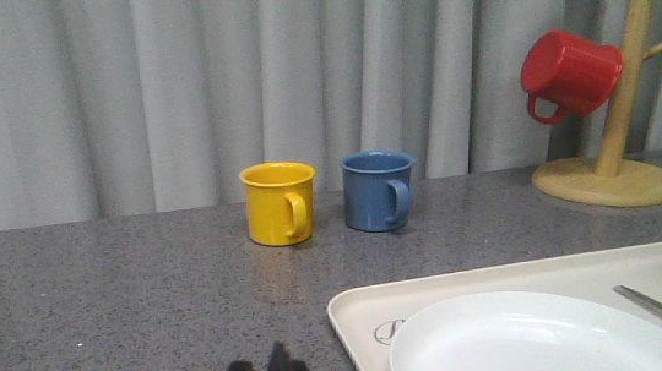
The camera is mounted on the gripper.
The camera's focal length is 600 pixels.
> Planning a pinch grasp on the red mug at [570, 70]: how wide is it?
approx. 0.093 m
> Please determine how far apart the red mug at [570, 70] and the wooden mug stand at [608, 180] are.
approx. 0.155 m
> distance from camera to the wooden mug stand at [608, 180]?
approx. 0.696 m
